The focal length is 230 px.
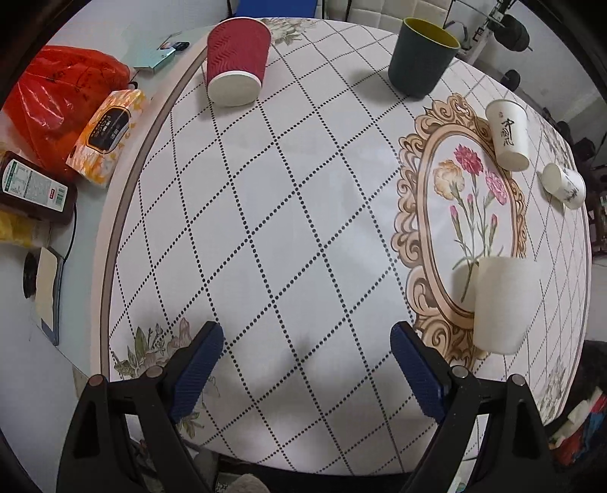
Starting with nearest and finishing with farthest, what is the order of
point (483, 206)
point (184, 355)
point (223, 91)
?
point (184, 355) < point (223, 91) < point (483, 206)

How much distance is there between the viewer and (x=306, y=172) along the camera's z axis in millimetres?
227

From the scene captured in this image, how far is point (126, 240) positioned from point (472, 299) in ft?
1.366

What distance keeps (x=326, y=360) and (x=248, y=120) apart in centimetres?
27.6

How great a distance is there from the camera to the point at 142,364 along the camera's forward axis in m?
0.207

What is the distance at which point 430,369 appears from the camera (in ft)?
0.224

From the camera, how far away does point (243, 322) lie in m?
0.214

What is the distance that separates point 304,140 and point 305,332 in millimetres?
199

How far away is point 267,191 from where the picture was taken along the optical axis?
22.5 centimetres

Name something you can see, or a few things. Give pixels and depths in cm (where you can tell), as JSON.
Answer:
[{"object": "plain white cup", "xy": [505, 303]}, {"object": "round patterned table", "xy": [304, 228], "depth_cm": 22.2}]

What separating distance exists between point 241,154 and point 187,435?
1.148 ft

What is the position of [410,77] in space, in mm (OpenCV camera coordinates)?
(131, -224, 203)

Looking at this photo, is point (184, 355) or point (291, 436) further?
point (291, 436)

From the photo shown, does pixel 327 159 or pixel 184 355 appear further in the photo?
pixel 327 159

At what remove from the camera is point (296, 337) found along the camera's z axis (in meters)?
0.213

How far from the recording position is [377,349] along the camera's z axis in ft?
0.697

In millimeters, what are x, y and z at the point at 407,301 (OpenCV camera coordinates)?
(103, 46, 216)

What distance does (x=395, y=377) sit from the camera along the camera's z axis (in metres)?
0.210
